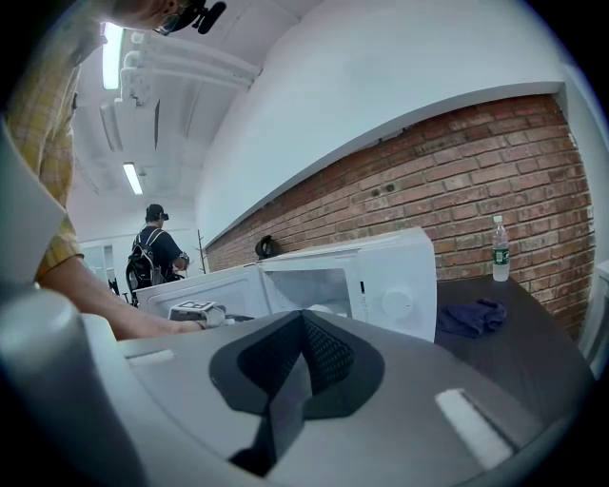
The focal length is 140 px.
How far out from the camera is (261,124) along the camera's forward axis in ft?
3.327

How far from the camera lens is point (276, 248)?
1180 mm

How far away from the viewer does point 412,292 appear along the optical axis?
0.152 meters

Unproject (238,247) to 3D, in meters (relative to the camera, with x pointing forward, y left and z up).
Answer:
(1.794, 0.882, -0.104)

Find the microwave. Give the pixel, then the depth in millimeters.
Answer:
(389, 285), 174 millimeters

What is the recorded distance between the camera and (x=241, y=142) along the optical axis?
4.177ft

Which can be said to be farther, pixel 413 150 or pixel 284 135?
pixel 284 135

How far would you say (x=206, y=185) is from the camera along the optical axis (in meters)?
2.308

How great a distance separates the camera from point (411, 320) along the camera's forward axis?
5.99 inches

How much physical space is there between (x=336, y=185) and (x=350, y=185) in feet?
0.291

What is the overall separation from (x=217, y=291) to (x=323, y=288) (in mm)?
438

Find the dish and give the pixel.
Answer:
(321, 308)

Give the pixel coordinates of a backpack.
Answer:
[141,270]

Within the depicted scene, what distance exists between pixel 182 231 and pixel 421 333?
4.365 metres

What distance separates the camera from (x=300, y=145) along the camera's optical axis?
770 mm

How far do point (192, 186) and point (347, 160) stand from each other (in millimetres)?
4198

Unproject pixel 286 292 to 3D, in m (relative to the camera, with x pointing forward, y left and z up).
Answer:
(0.511, 0.067, -0.195)

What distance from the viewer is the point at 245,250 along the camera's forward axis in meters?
1.656

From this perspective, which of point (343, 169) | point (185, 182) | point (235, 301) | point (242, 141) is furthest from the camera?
point (185, 182)

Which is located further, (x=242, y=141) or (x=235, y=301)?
(x=242, y=141)
